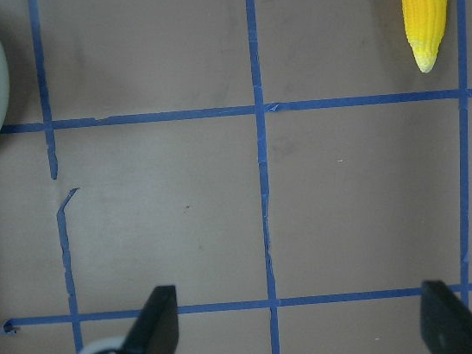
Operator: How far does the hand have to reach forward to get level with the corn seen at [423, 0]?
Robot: 10.6 in
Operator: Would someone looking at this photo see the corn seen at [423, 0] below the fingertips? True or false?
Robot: False
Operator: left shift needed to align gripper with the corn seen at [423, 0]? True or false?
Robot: False
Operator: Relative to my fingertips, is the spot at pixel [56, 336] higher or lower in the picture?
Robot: Lower
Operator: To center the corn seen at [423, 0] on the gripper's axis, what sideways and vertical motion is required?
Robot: Right: 5.7 in / up: 7.2 in
